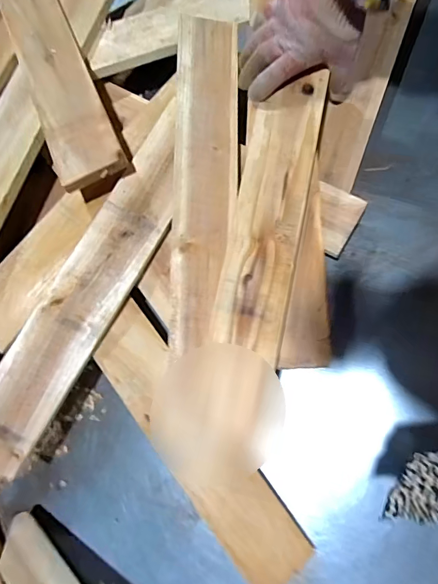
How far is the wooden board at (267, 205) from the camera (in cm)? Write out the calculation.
Edge pixels: (285, 86), (285, 368)
Actual size ≈ 33.4 cm
Size in pixels = 368 - 86 = 282 px
Focal length ≈ 390 px
Depth = focal length · actual size / size in pixels = 390 · 33.4 / 282 = 46.2 cm
